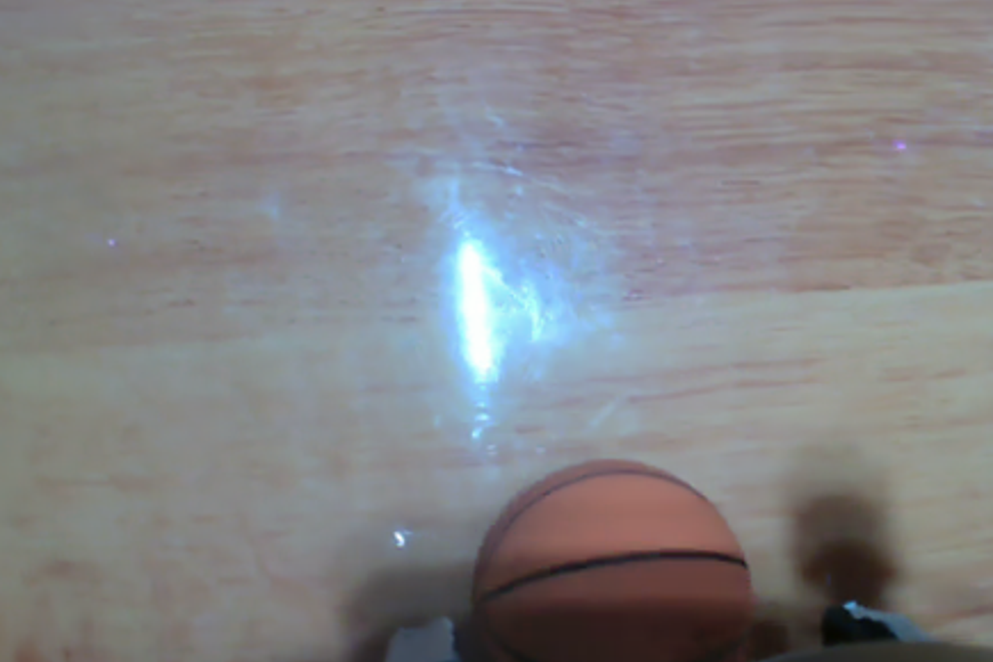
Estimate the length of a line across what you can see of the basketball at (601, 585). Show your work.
Actual span ~ 5.9 cm
Opposite edges: (480, 552), (749, 627)
Span in pixels = sqrt((749 - 480)**2 + (627 - 552)**2) = 279 px
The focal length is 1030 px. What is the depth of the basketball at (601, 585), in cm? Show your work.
Distance = focal length * actual span / span in pixels = 1030 * 5.9 / 279 = 21.8 cm
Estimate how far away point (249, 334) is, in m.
0.268
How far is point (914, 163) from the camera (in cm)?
27.0
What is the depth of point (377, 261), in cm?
26.8
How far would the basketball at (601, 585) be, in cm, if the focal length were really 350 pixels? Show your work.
Distance = focal length * actual span / span in pixels = 350 * 5.9 / 279 = 7.4 cm
